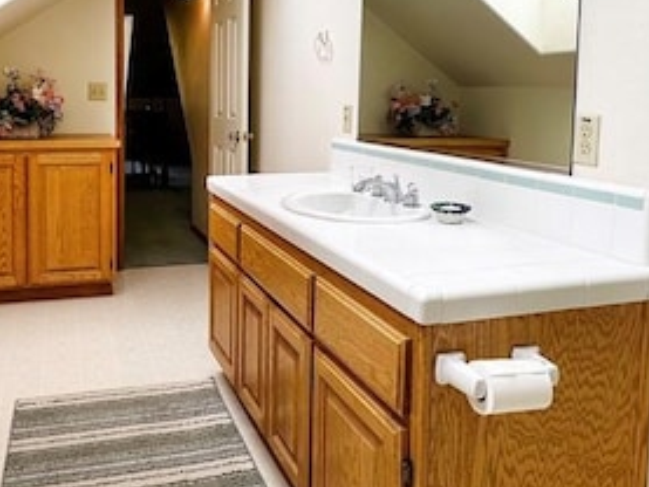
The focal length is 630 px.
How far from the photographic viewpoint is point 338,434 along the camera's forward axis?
1.55m

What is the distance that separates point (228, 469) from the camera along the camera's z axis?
2116 mm

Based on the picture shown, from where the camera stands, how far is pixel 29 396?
2424mm

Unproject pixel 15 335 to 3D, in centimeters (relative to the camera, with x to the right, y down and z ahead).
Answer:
(-150, 43, 297)

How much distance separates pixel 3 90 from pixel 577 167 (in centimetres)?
316

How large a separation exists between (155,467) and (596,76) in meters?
1.70

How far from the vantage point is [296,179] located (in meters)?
2.52

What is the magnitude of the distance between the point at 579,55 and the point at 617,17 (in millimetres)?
128

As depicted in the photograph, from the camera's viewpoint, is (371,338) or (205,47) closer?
(371,338)

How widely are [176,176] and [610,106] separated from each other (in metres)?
7.39

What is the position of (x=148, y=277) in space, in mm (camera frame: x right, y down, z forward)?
(-1149, 197, 4021)

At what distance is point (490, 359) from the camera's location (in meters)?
1.28

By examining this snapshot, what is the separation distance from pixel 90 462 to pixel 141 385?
53cm

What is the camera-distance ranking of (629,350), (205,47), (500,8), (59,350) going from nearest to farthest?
(629,350) < (500,8) < (59,350) < (205,47)

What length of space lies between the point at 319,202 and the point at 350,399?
83 centimetres

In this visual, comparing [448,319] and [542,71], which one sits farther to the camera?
[542,71]

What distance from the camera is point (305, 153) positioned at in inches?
122

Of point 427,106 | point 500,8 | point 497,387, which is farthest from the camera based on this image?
point 427,106

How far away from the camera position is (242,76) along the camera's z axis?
3609 millimetres

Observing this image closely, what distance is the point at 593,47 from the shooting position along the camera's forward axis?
1.51 metres

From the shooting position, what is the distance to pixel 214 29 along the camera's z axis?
4.07m

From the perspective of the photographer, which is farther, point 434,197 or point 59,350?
point 59,350

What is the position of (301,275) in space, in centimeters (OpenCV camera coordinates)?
(-7, 7, 165)
